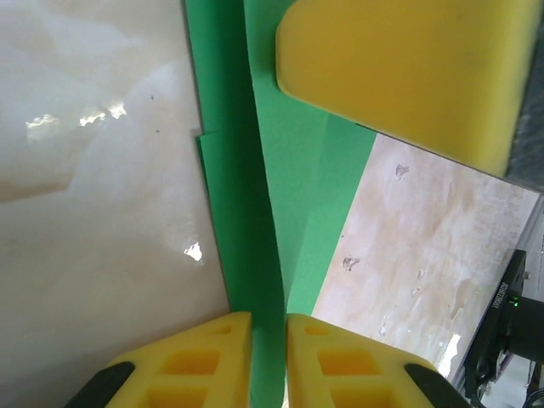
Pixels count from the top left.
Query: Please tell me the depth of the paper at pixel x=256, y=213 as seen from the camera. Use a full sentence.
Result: The scene depth at the paper at pixel x=256, y=213 is 8.7 cm.
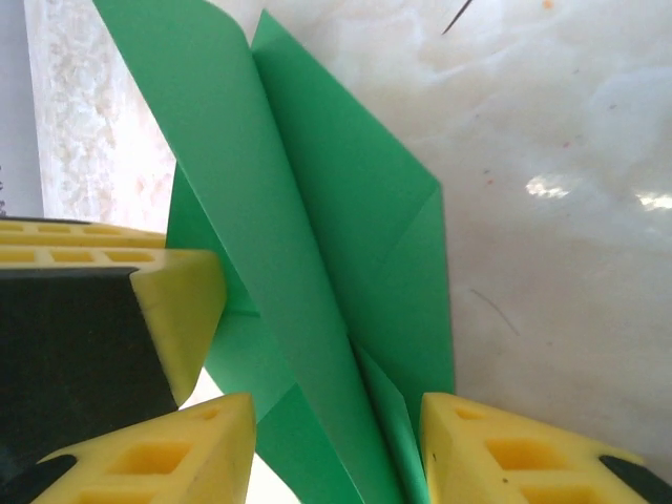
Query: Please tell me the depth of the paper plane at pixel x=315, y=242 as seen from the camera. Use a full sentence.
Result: The scene depth at the paper plane at pixel x=315, y=242 is 12.3 cm.
